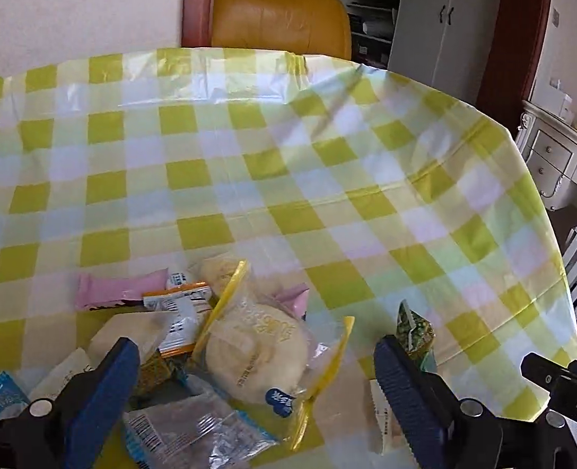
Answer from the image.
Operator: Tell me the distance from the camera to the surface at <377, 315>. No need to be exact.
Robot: Roughly 30cm
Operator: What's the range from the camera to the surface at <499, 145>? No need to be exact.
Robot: Roughly 40cm
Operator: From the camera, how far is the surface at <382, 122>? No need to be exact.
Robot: Roughly 54cm
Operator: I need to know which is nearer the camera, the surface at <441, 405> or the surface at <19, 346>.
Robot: The surface at <441, 405>
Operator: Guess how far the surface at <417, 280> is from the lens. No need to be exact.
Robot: Roughly 35cm
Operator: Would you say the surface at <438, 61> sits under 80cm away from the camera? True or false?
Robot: False
